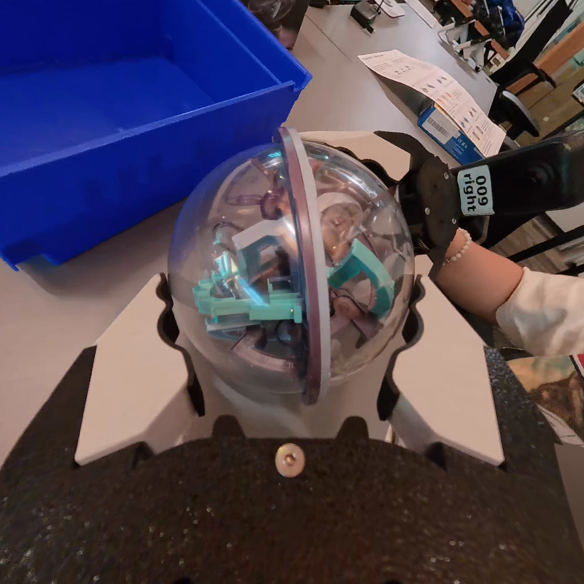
> I need to know which of the point at (59, 357) and the point at (250, 64) is farther from the camera.
The point at (250, 64)
> Is the point at (204, 326) more than 10 in from where the picture was taken?
No
> How far from the camera would you say the point at (264, 217) is, in inches?
4.2 in
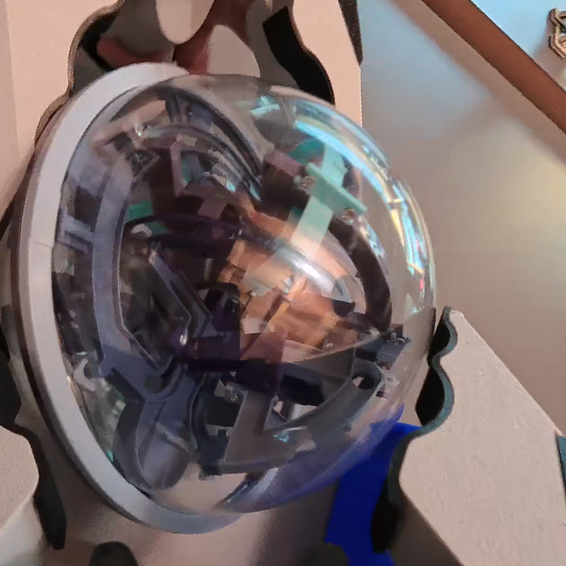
> I need to know which of the point at (495, 18) and the point at (63, 291) is farther from the camera.
The point at (495, 18)
> Is the point at (121, 319) more than 2 in from where the picture was taken?
Yes
> How far from the camera would you say the point at (114, 100) is, in inches?
4.7 in
